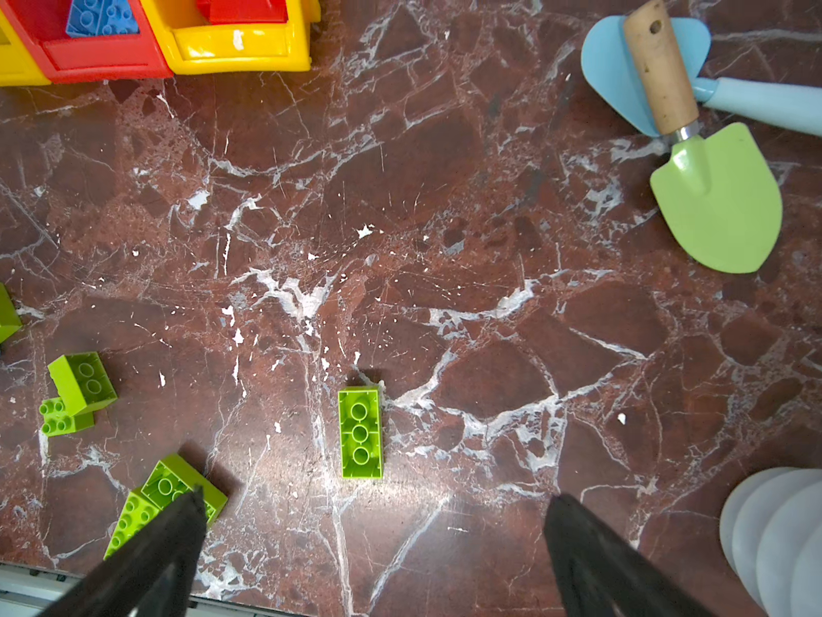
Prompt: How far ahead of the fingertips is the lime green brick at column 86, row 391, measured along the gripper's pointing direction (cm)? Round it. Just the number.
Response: 19

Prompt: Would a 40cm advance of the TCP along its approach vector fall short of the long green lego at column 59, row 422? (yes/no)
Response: No.

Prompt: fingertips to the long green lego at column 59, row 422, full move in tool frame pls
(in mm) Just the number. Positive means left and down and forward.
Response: [273, 135, 175]

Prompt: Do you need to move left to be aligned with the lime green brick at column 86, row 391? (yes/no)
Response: Yes.

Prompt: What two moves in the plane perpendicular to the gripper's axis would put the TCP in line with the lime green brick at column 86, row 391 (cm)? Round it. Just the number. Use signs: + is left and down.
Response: [25, 11]

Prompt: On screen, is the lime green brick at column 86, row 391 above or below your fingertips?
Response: Above.

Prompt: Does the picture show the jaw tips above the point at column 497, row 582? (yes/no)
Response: Yes.

